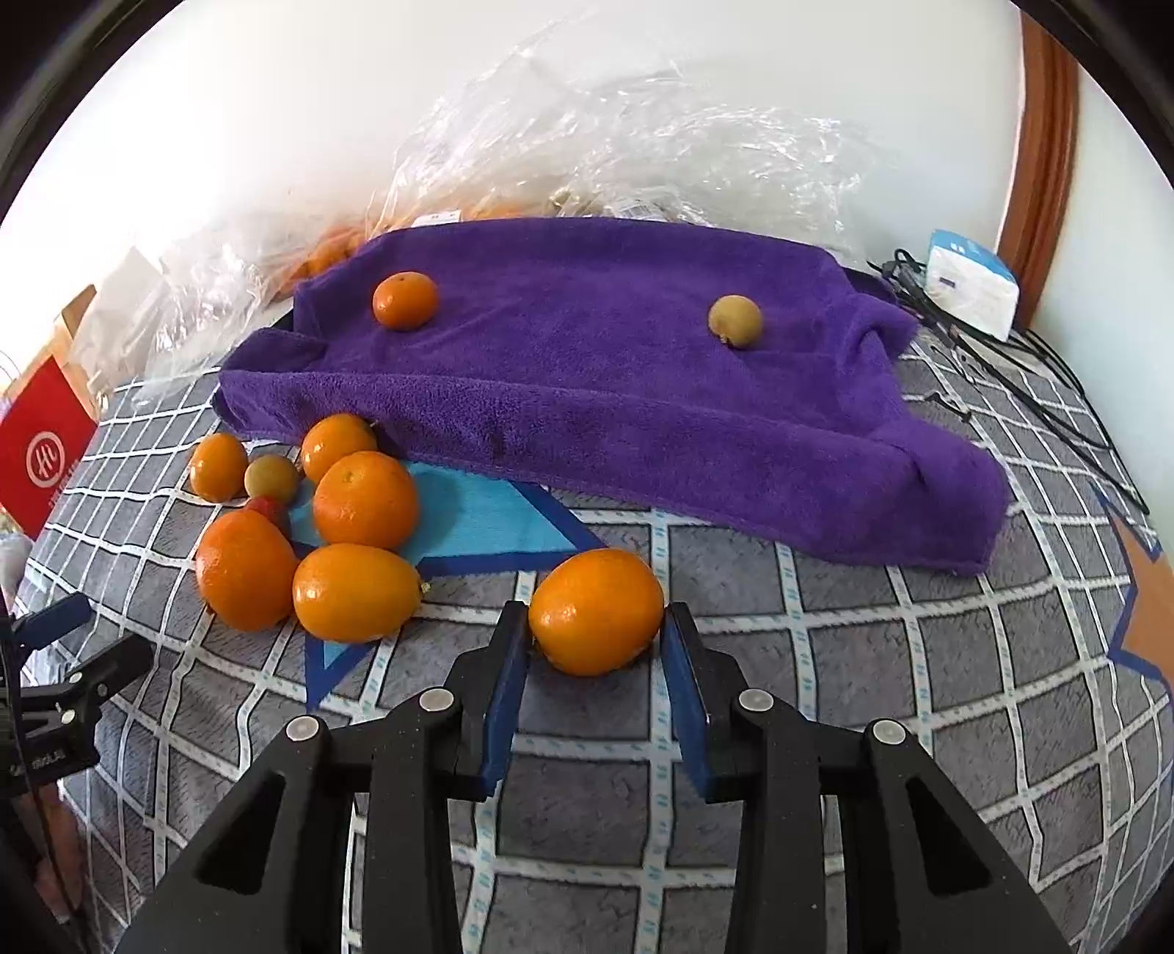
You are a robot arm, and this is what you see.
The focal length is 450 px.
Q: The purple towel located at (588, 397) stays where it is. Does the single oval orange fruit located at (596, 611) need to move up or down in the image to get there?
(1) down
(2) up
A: 2
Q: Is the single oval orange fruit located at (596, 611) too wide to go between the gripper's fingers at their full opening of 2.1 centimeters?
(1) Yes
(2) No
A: 1
